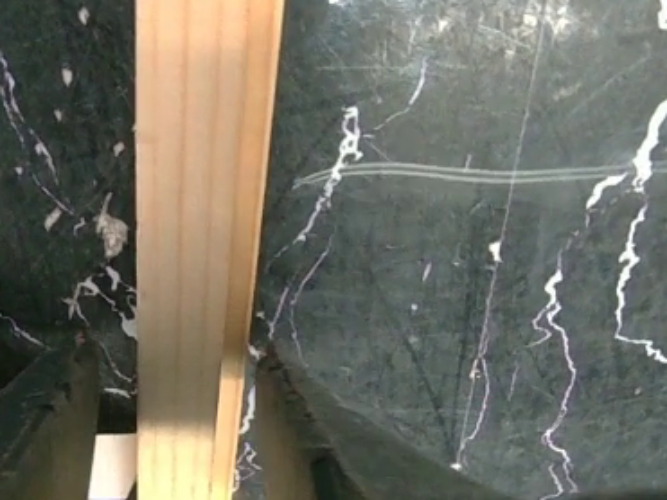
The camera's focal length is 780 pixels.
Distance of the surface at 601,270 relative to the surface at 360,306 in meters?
0.044 meters.
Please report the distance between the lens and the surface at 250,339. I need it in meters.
0.154 meters.
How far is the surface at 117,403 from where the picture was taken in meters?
0.160 meters.
